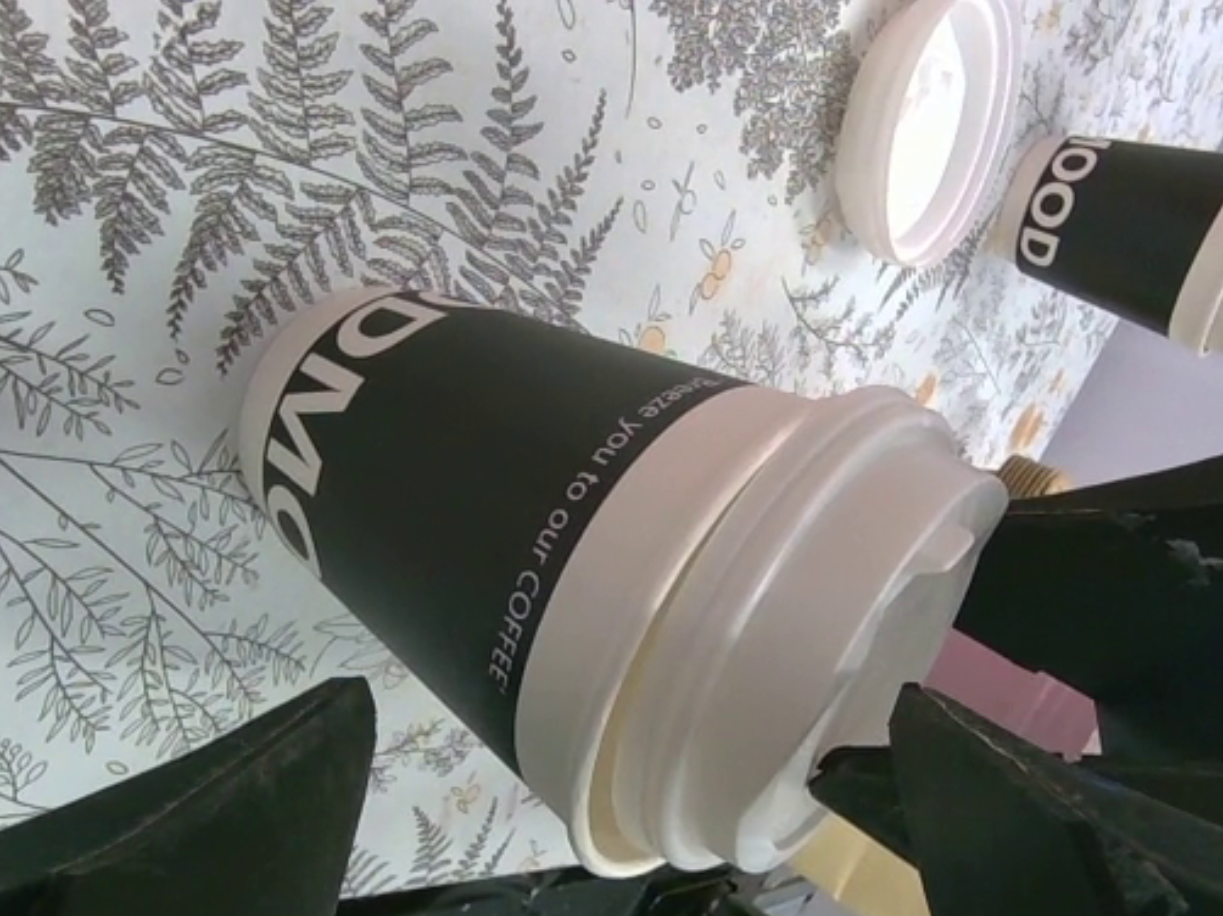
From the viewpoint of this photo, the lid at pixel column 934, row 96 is 0.332 m away.
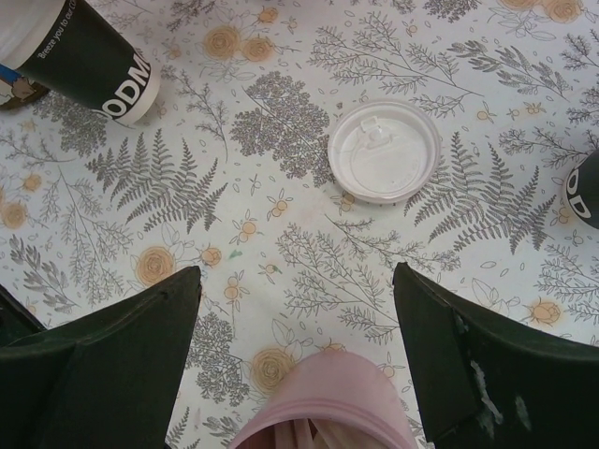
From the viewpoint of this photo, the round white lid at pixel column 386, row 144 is 0.320 m away.
